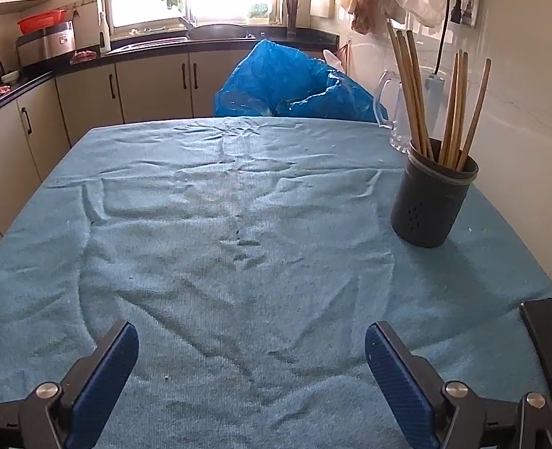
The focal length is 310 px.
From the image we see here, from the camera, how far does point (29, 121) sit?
999mm

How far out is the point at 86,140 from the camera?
19.78 inches

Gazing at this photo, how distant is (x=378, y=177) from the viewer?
43.7 centimetres

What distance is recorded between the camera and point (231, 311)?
24.3 centimetres

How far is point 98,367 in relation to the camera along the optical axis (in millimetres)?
75

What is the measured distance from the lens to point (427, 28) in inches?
25.38

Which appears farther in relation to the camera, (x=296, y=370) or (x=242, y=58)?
(x=242, y=58)

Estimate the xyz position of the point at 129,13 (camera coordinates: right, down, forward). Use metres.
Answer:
(-0.927, -1.417, 1.541)

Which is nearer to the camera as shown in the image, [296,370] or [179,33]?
[296,370]

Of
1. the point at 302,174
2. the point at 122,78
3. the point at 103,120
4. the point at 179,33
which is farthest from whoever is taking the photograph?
the point at 179,33

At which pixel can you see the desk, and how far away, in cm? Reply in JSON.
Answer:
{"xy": [235, 255], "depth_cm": 29.3}

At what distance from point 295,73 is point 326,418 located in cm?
83.7

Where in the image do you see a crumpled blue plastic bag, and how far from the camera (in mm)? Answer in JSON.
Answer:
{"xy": [290, 82], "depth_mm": 817}

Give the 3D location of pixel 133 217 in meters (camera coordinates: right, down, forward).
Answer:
(-0.162, -0.010, 0.329)

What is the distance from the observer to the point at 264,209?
35.5cm

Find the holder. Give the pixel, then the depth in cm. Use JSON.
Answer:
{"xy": [432, 199], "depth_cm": 28.9}

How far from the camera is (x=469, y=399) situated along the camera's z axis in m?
0.063

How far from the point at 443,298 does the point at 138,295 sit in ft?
0.933

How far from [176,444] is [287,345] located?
110mm

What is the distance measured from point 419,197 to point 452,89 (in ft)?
0.472
